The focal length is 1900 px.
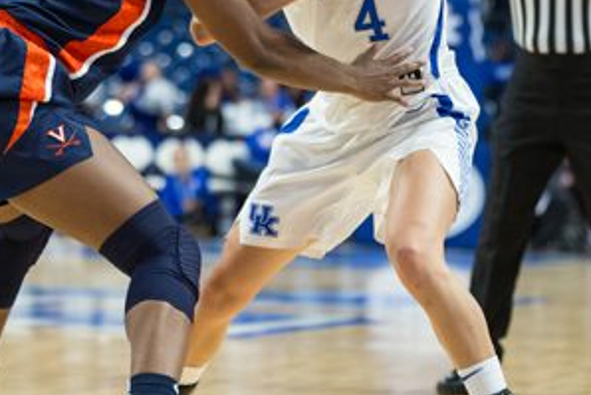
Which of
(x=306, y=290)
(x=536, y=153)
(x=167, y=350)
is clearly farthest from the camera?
(x=306, y=290)

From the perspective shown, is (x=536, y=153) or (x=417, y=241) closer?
(x=417, y=241)

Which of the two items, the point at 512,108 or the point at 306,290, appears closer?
the point at 512,108

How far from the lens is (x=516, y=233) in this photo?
25.2 feet

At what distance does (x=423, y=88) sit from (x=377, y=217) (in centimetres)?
51

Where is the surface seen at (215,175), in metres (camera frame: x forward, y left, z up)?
(18.06, 0.77, 0.21)

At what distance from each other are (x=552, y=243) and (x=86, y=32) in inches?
490

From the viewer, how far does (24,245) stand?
5711mm

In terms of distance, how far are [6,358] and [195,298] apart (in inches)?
135

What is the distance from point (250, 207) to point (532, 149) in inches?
83.4

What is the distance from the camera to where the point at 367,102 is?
5.67 meters

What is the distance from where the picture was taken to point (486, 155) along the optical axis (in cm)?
1666

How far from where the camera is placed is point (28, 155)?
4.96 metres

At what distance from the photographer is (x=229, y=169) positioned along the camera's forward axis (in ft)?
59.2

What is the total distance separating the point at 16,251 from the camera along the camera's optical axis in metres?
5.73

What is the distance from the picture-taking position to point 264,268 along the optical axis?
5897 millimetres

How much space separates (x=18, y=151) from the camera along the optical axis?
496 centimetres

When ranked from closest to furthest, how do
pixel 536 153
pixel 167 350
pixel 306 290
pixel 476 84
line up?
pixel 167 350 < pixel 536 153 < pixel 306 290 < pixel 476 84

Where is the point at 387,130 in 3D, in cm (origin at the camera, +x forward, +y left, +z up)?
(575, -28, 20)

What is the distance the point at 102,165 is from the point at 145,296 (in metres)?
0.37

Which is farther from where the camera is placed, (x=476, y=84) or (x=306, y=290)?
(x=476, y=84)

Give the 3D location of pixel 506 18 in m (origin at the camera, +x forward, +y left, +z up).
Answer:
(20.16, -2.25, 1.90)

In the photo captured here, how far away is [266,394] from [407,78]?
2189 mm
